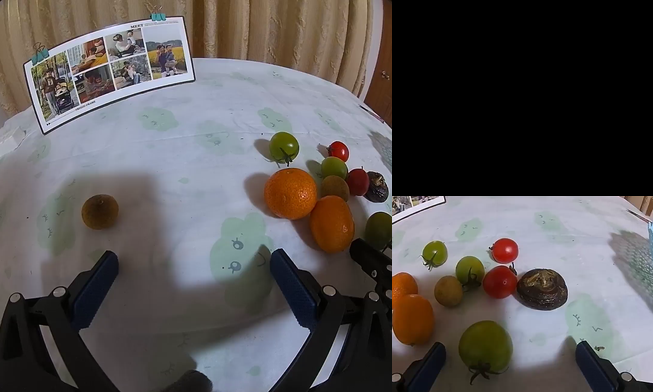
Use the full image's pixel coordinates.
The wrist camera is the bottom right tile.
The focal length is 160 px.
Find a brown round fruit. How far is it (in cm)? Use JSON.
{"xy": [448, 291], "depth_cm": 12.3}
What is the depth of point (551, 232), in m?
0.21
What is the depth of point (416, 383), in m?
0.06
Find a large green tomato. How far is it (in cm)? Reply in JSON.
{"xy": [485, 345], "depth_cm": 8.8}
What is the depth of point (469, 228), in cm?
21.9
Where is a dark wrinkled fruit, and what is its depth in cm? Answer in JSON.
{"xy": [542, 289], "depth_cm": 11.9}
